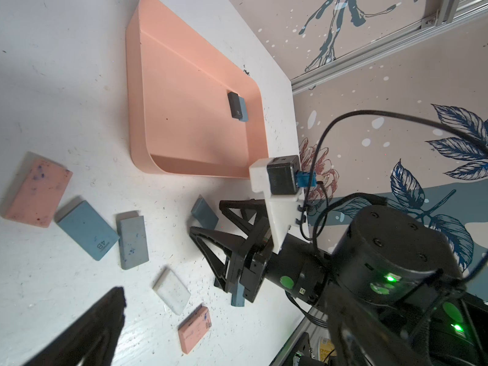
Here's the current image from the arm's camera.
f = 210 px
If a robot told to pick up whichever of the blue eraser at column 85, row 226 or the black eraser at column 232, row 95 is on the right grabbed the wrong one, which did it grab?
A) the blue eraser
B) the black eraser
A) the blue eraser
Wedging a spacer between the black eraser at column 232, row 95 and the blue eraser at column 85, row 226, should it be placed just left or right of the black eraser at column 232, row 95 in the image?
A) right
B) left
B) left
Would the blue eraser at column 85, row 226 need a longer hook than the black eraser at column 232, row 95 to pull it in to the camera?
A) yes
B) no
B) no
